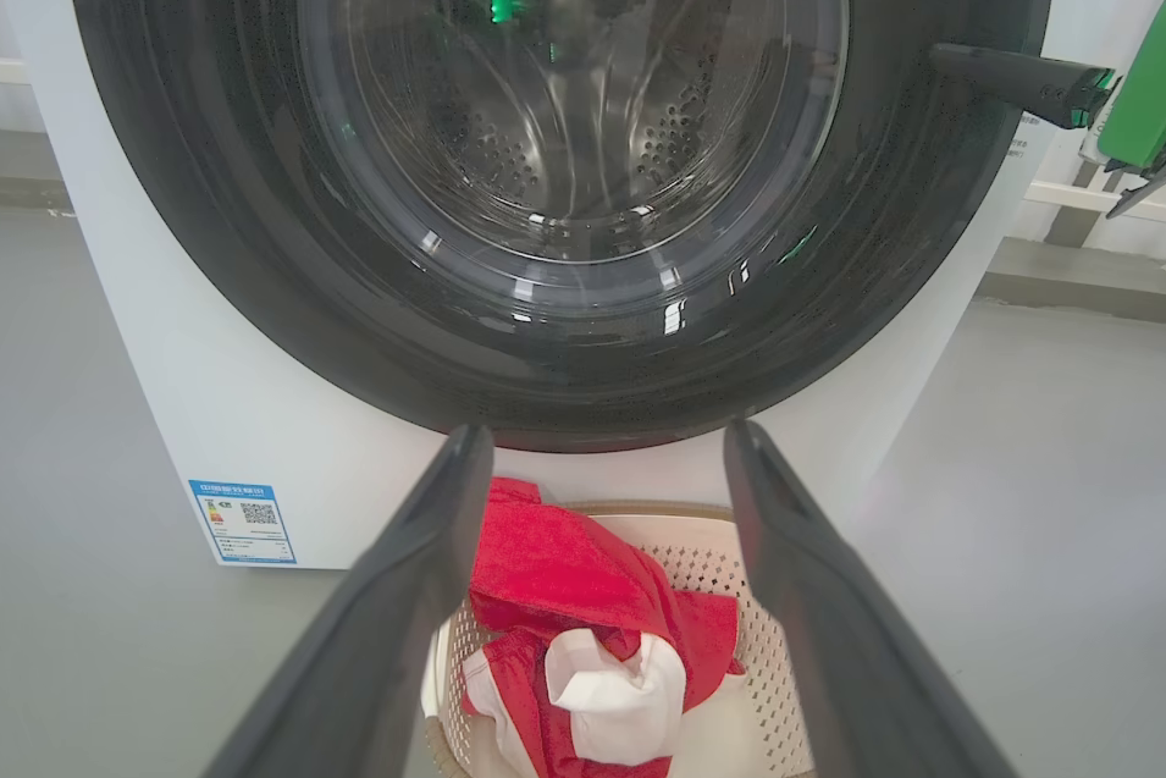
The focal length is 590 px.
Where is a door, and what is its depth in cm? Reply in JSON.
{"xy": [570, 160], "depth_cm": 39.6}
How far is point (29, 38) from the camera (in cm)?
29.4
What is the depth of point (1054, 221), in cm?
149.0
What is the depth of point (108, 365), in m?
0.808
